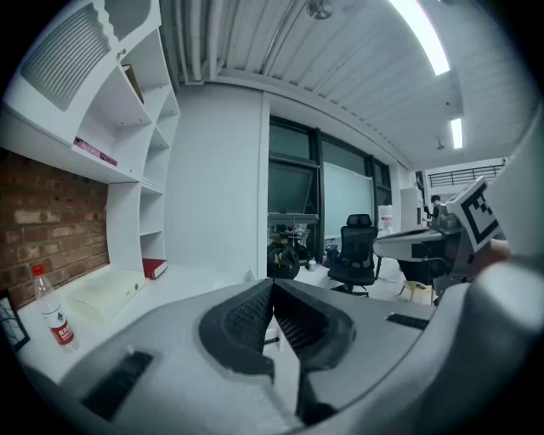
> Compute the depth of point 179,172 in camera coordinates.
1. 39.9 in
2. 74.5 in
1. 39.9 in
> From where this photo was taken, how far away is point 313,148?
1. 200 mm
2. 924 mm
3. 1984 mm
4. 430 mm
3. 1984 mm
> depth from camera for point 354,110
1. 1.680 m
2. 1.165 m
1. 1.680 m
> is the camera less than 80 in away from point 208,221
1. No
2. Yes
2. Yes
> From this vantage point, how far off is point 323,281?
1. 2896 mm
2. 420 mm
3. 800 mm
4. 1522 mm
4. 1522 mm
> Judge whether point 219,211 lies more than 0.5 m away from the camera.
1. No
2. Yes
2. Yes
